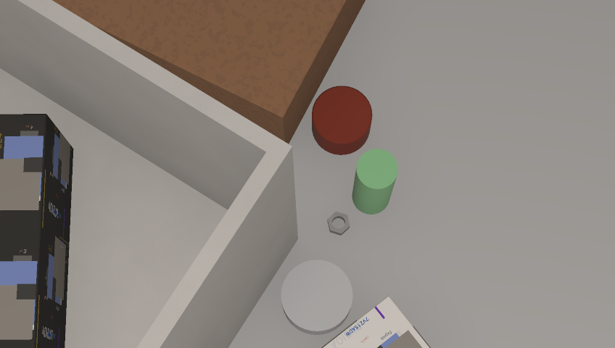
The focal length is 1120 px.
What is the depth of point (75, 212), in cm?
71.2
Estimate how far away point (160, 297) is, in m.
0.699
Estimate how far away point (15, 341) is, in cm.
61.5
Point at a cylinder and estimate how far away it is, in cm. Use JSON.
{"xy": [341, 119], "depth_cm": 69.9}
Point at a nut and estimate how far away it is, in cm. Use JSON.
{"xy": [334, 217], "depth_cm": 70.7}
